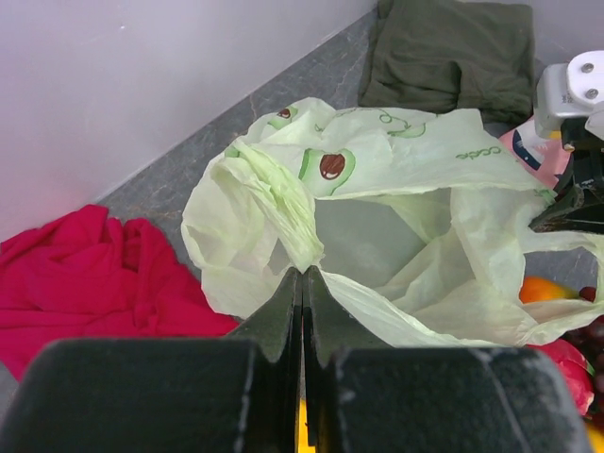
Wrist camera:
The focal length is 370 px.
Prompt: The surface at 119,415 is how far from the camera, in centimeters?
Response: 3.0

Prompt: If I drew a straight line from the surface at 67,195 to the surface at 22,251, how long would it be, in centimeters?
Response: 8.5

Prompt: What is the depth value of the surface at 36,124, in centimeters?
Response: 37.3

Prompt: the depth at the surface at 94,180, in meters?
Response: 0.482

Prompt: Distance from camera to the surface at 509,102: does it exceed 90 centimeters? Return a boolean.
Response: false

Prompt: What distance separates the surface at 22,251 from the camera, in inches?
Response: 17.8

